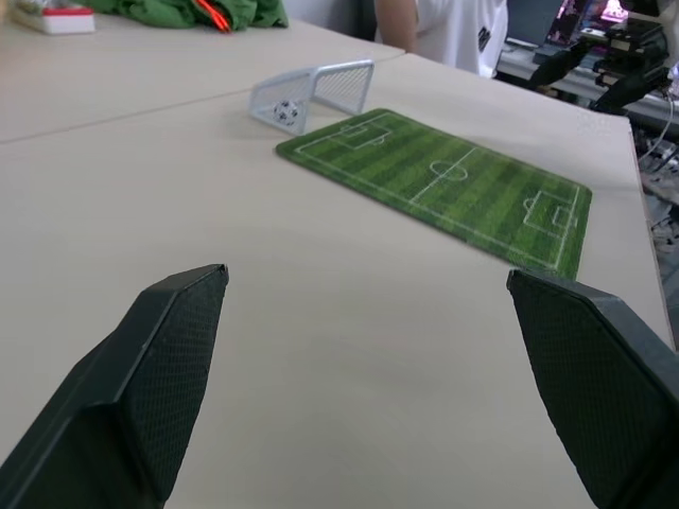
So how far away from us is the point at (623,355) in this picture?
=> Maybe 6.3 centimetres.
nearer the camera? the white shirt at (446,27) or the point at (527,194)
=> Should be the point at (527,194).
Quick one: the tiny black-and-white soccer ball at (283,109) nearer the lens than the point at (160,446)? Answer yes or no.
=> no
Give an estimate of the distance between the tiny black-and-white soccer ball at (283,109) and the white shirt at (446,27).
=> Approximately 91.0 centimetres.
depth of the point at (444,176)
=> 34.3 centimetres, roughly.
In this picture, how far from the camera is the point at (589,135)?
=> Roughly 54.0 centimetres from the viewpoint.
